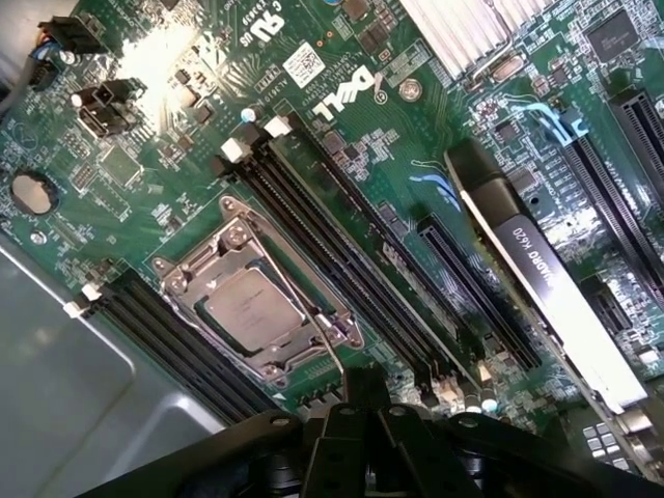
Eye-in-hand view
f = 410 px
- distance from camera to the spot at (585, 85), in mm?
- 144 millimetres
- What distance separates the silvery square cpu near (250, 308) from the camera, in mm?
- 207 millimetres
- Which is closer: the spot at (529, 424), the spot at (342, 455)?
- The spot at (342, 455)
- How far is the spot at (238, 18) from me, looking through this camera, in mm?
- 153 millimetres
- Which is farther away in this picture, the spot at (248, 344) or the spot at (583, 45)?
- The spot at (248, 344)
- In this picture, how far from the camera is the spot at (224, 175), in mm?
- 167 millimetres
- If you measured straight from the spot at (529, 424) to the silvery square cpu near (250, 308) with a ruler, what would you get, in mm?
- 164 millimetres
